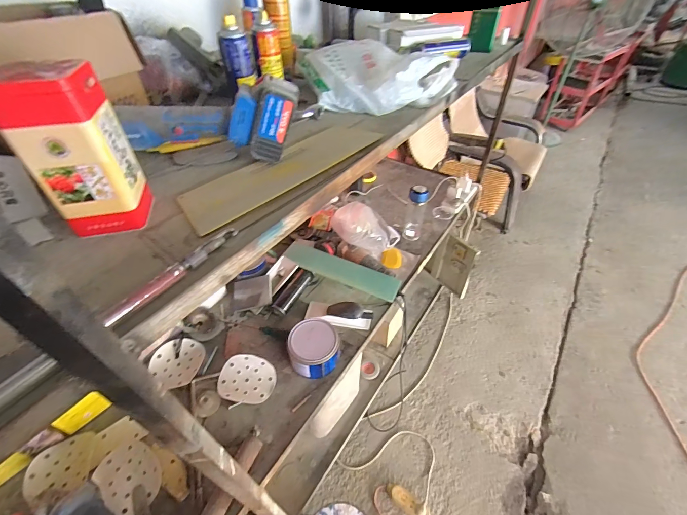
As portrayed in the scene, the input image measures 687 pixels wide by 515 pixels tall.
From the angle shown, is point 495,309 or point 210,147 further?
point 495,309

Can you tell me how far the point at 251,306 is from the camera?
0.989 m

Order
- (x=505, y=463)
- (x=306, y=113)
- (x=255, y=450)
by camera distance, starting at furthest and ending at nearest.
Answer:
(x=505, y=463)
(x=255, y=450)
(x=306, y=113)

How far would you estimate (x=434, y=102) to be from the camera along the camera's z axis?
70.2 cm

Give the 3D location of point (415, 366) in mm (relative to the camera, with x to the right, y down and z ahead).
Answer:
(350, 530, 1563)

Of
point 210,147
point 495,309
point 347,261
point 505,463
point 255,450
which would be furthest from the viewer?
point 495,309

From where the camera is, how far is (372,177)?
151.1 cm

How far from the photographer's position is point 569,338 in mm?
1625

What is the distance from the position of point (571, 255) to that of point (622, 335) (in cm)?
60.7

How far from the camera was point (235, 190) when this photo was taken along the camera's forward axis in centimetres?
46.1

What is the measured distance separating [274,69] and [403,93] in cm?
25.9

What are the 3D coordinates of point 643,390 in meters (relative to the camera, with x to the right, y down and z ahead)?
(1.338, 0.593, 1.428)

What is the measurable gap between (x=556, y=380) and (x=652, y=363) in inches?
18.95

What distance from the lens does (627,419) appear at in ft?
4.438

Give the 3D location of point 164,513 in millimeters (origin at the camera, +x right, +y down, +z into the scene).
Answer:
(-361, 517, 646)

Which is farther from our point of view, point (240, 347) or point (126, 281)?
point (240, 347)

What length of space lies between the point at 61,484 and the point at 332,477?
88.3cm

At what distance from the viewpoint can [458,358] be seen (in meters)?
1.583

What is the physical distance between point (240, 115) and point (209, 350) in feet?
2.217

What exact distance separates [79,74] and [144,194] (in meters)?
0.147

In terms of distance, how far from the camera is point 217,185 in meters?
0.471

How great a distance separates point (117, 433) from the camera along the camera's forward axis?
0.748m

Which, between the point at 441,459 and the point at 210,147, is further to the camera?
the point at 441,459
